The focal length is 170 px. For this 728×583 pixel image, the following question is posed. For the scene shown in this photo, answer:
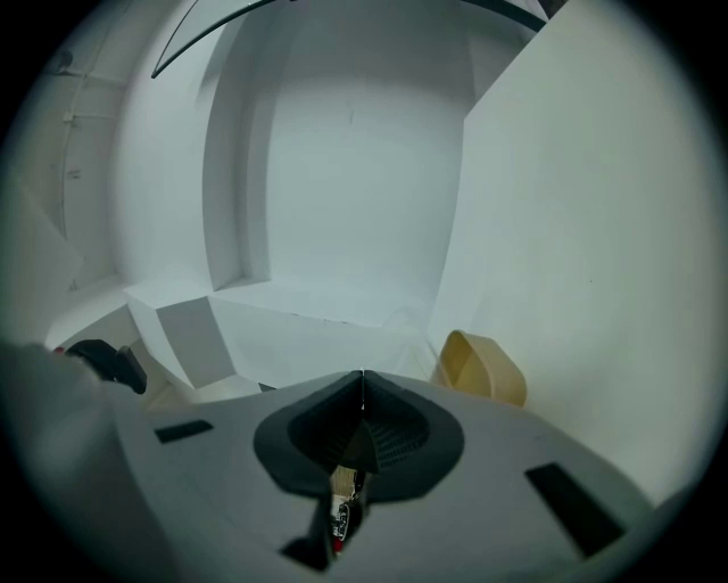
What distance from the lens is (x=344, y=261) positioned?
1.841 ft

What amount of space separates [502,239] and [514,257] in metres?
0.035

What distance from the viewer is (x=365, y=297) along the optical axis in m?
0.565

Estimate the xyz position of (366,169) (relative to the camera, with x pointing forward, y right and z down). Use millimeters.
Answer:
(450, 10, -356)

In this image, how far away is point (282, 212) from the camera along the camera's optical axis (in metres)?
0.526

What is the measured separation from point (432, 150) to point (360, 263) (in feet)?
1.368

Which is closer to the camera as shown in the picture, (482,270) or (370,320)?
(482,270)

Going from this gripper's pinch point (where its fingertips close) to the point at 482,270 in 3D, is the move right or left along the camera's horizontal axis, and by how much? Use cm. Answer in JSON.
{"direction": "right", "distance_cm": 17.3}

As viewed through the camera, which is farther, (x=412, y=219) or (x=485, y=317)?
(x=412, y=219)

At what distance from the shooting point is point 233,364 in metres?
0.599

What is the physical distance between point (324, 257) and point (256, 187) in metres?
0.365

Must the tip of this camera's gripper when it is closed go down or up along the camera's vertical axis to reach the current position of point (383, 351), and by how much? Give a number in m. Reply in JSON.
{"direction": "down", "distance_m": 0.120}

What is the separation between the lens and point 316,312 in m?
0.461

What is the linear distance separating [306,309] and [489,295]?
432mm

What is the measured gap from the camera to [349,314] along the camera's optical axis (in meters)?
0.468

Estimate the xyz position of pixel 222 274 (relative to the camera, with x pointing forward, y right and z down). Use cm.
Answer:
(53.0, -52.3, -5.1)

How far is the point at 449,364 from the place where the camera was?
20.5cm

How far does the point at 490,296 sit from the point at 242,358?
781mm

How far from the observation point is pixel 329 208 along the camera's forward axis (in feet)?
1.660

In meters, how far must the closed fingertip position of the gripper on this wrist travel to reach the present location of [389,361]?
0.402

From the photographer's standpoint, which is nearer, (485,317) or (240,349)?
(485,317)

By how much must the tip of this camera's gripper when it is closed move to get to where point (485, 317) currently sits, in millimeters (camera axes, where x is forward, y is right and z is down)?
(86, 163, -17)

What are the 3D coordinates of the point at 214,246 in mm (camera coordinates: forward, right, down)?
(476, -517, -147)

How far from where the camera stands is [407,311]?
0.505 meters

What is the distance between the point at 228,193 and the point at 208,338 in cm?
54.9

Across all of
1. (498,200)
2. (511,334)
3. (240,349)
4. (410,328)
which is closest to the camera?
(511,334)

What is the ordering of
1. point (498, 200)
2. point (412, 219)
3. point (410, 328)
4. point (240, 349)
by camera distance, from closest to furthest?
1. point (498, 200)
2. point (410, 328)
3. point (412, 219)
4. point (240, 349)
